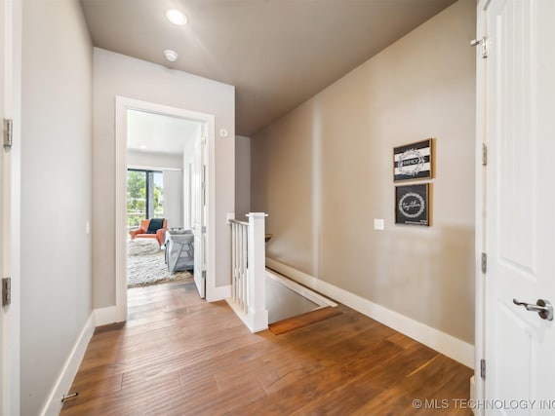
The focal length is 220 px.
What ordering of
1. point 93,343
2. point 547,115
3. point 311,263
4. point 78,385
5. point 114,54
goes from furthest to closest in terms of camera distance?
point 311,263, point 114,54, point 93,343, point 78,385, point 547,115

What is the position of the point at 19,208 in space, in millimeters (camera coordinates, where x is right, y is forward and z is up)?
(-1006, 876, -4)

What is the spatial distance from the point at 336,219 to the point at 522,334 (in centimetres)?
205

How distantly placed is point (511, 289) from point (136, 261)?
5675 millimetres

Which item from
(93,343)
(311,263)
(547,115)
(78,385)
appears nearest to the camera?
(547,115)

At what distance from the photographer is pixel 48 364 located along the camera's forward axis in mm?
1207

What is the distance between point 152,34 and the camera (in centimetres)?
209

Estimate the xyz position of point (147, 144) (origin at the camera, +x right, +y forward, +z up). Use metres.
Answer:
(-3.53, 6.11, 1.73)

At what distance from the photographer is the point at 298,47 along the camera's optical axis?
2.27 metres

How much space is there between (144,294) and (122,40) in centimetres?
294

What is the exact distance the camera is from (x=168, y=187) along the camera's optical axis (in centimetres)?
756

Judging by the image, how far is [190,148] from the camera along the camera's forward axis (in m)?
4.96

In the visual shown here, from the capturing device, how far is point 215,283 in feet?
9.25

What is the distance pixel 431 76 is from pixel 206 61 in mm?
2240

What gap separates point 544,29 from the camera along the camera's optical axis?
2.50ft

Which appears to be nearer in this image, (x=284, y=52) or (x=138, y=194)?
(x=284, y=52)

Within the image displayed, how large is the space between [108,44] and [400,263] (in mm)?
3581

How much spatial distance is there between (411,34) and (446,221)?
1740mm

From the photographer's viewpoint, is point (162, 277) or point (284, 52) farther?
point (162, 277)

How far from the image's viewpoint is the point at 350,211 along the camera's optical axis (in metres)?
2.69

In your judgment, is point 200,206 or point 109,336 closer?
point 109,336

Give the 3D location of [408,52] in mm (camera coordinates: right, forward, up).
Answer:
(1231, 2087, 1467)

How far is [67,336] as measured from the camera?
150 cm
